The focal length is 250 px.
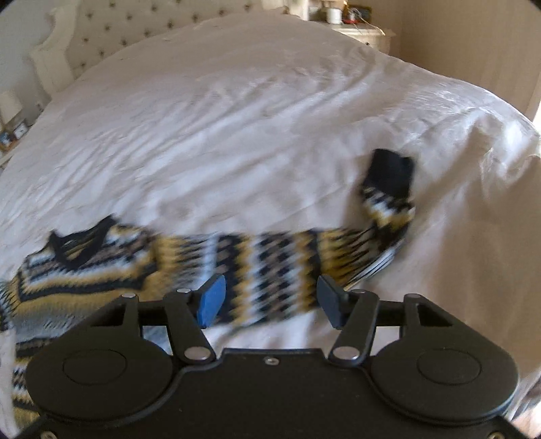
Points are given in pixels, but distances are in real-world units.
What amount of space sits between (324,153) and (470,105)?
0.285 m

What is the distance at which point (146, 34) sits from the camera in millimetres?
1053

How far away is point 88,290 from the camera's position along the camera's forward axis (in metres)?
0.298

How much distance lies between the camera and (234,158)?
1.376 ft

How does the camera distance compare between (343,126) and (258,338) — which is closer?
(258,338)

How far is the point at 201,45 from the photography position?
0.854m

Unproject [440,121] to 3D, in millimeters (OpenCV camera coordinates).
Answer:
(250, -153, 294)

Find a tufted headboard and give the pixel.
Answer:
[135,26]

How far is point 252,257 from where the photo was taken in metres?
0.308

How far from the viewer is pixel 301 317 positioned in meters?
0.270

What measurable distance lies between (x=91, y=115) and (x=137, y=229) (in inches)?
26.46

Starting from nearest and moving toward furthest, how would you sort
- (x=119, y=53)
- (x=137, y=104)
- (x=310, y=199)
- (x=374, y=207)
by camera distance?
1. (x=374, y=207)
2. (x=310, y=199)
3. (x=137, y=104)
4. (x=119, y=53)

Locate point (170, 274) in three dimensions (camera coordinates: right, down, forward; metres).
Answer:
(-0.134, 0.067, 0.303)

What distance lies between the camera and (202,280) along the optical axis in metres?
0.295

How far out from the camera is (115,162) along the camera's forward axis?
467mm

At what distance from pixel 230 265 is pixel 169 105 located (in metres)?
0.521

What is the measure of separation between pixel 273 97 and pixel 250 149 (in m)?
0.198

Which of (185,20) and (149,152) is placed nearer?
(149,152)
